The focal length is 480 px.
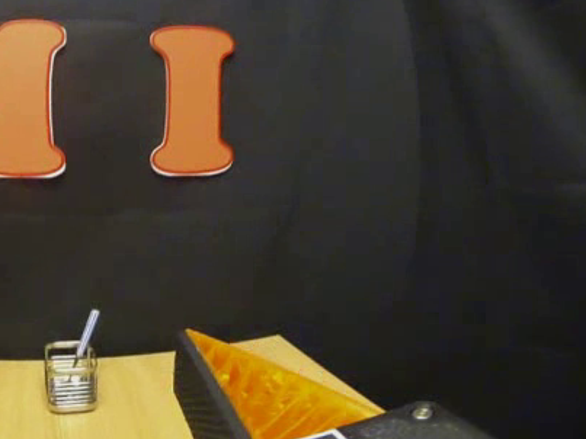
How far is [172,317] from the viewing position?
83.9 centimetres

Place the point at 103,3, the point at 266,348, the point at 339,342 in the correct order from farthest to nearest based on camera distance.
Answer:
the point at 339,342 → the point at 266,348 → the point at 103,3

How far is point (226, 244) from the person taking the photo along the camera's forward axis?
85.7 centimetres

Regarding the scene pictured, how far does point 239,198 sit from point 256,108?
0.613ft

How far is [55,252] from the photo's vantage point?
0.712 m

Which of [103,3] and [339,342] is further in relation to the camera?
[339,342]

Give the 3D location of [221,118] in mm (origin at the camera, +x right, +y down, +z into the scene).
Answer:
(-122, -201, 816)

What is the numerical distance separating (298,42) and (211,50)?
0.190 metres

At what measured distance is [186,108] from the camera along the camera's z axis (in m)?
0.780

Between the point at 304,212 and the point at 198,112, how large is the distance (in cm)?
29.7

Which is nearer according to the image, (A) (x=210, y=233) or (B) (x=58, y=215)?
(B) (x=58, y=215)

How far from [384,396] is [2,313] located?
3.020 feet

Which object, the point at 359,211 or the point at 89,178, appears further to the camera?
the point at 359,211

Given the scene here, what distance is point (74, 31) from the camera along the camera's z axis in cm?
67.0

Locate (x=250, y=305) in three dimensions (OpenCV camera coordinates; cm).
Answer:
(-7.1, 18.7, 91.1)

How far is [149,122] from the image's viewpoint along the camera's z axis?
2.466 ft

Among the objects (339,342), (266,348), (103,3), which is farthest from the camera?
(339,342)

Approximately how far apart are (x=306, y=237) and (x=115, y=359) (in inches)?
16.91

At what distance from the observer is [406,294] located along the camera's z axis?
1.078 meters

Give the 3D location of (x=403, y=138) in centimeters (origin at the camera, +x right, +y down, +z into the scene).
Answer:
(25.1, -18.1, 101.6)

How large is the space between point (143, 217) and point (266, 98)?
0.333 m

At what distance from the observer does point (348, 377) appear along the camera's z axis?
1058 mm

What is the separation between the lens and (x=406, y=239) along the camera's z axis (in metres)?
1.047
